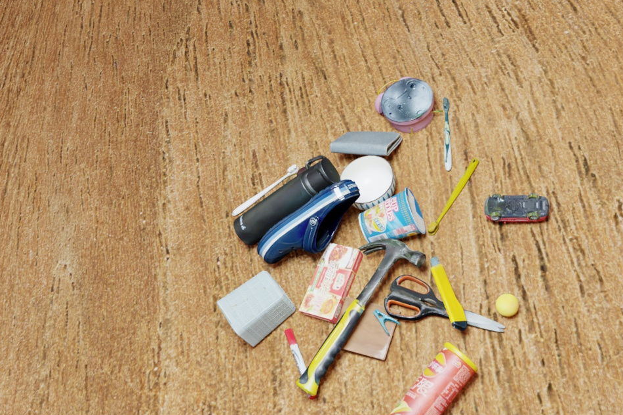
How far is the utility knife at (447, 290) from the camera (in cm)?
110.6
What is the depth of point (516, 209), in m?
1.123
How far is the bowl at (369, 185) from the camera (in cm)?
124.2
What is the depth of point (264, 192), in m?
1.332
